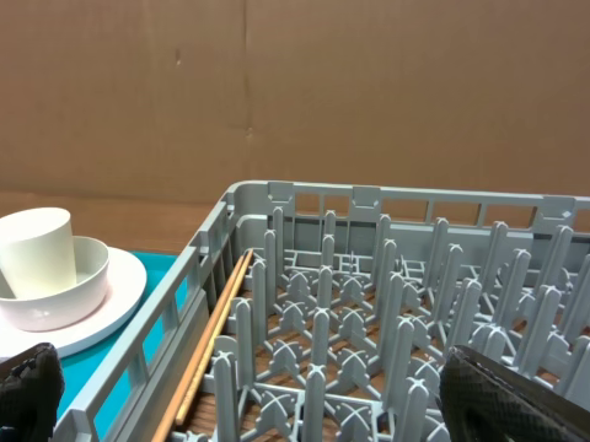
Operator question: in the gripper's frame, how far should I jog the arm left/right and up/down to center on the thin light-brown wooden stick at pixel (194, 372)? 42 mm left, then 158 mm down
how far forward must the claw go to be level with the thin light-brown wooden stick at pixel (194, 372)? Roughly 152 mm
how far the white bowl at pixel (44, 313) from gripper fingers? Roughly 322 mm
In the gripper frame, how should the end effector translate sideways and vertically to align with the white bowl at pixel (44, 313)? 185 mm left, then 153 mm down
